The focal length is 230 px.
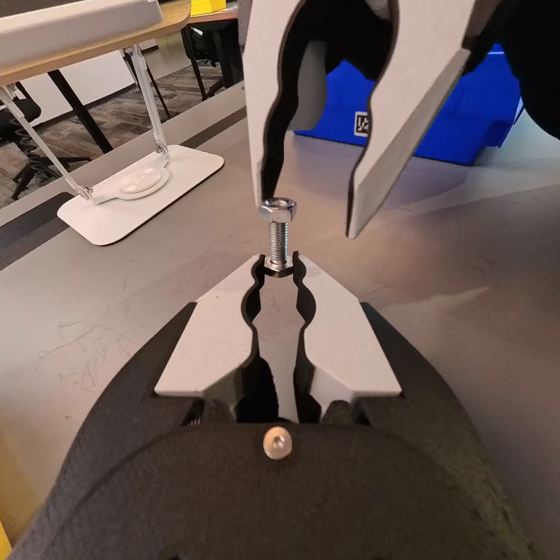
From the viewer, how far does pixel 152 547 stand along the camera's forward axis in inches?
1.46

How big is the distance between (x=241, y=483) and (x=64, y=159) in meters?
2.87

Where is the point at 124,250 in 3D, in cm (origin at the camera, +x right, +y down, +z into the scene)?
(-18.7, -3.6, 28.3)

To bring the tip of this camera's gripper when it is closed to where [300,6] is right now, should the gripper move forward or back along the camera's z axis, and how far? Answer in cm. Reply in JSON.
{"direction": "back", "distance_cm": 6.7}

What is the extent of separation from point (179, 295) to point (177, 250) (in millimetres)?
66

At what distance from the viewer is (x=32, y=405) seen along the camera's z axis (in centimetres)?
18.4

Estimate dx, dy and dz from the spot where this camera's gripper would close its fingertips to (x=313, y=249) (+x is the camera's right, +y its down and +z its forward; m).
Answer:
(0.034, -0.016, 0.089)

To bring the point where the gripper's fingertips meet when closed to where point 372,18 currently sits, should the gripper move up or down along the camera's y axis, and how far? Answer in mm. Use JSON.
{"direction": "up", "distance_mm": 104}

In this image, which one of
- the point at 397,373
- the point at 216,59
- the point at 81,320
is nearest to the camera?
the point at 397,373

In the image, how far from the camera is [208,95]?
2.88 metres

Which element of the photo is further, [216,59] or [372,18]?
[216,59]

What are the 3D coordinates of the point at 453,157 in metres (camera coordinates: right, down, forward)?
(0.212, -0.149, 0.287)

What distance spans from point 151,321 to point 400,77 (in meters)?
0.23

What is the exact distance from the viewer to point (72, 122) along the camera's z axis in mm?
3203

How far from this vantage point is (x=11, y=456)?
16.4cm

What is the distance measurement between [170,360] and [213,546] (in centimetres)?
4.4

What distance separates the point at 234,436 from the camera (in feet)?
0.17

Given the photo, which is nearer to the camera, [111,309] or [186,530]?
[186,530]

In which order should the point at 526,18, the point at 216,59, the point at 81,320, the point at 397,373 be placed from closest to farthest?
1. the point at 397,373
2. the point at 526,18
3. the point at 81,320
4. the point at 216,59

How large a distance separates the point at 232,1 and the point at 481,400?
321.6 centimetres

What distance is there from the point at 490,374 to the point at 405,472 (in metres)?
0.16

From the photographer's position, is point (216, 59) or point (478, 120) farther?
point (216, 59)

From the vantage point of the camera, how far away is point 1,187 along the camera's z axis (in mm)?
2205

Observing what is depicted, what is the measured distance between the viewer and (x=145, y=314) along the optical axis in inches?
8.74

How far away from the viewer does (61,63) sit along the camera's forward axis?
22.2 cm

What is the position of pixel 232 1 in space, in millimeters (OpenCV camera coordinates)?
(-414, -2450, 2063)

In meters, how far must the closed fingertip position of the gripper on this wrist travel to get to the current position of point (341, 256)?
0.10
